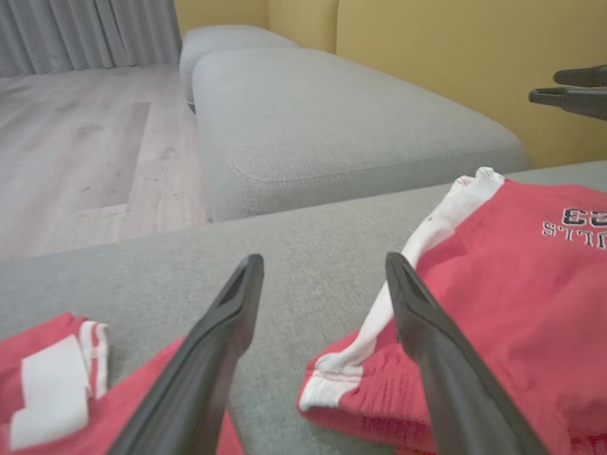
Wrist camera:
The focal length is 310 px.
farther of the spot at pixel column 312, row 127 and the spot at pixel column 384, row 366: the spot at pixel column 312, row 127
Euclidean the spot at pixel column 244, row 130–the spot at pixel column 449, row 239: 404 millimetres
the spot at pixel column 244, row 130 rearward offset from the spot at pixel column 449, row 239: 307 millimetres
the spot at pixel column 451, row 411 camera distance: 59 millimetres
d(the spot at pixel column 343, row 217, the spot at pixel column 312, row 127): 273 millimetres
distance camera to the spot at pixel column 178, row 50: 2957 millimetres
